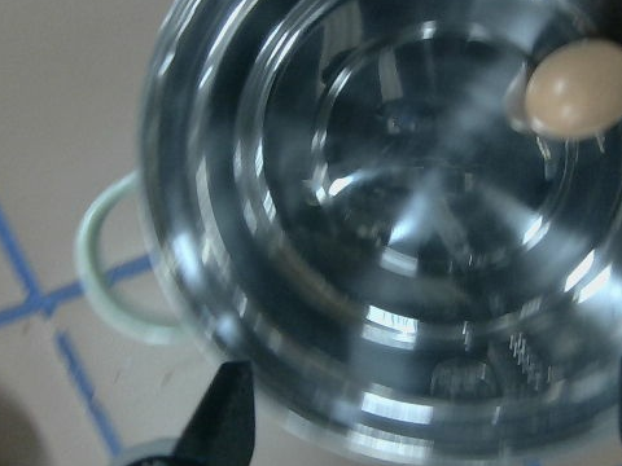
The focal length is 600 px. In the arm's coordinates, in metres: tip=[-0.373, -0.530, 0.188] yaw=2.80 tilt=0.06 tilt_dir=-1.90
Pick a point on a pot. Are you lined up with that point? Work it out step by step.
Pot: at (436, 277)
Where the gripper would land: (412, 256)
Error right in the picture: about 0.012 m
Error up in the picture: about -0.011 m
Picture right, in the arm's axes = (cos(yaw), sin(yaw)) = (cos(2.80), sin(2.80)) = (-0.942, 0.335)
Picture up, in the arm's axes = (-sin(yaw), cos(yaw)) = (-0.335, -0.942)
Move = error right * picture right + error up * picture up = 0.012 * (-0.942, 0.335) + (-0.011) * (-0.335, -0.942) = (-0.008, 0.014) m
New position = tip + move = (-0.373, -0.530) + (-0.008, 0.014) = (-0.381, -0.516) m
Length of the move = sqrt((-0.008)^2 + 0.014^2) = 0.016 m
Lined up (within 0.02 m)? 0.016 < 0.02, so yes
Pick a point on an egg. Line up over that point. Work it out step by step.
Egg: at (582, 87)
Where the gripper would land: (412, 256)
Error right in the picture: about 0.077 m
Error up in the picture: about 0.082 m
Picture right, in the arm's axes = (cos(yaw), sin(yaw)) = (cos(2.80), sin(2.80)) = (-0.942, 0.335)
Picture up, in the arm's axes = (-sin(yaw), cos(yaw)) = (-0.335, -0.942)
Move = error right * picture right + error up * picture up = 0.077 * (-0.942, 0.335) + 0.082 * (-0.335, -0.942) = (-0.100, -0.051) m
New position = tip + move = (-0.373, -0.530) + (-0.100, -0.051) = (-0.473, -0.581) m
Length of the move = sqrt((-0.100)^2 + (-0.051)^2) = 0.112 m
Already lined up (within 0.02 m)? 0.112 >= 0.02, so no
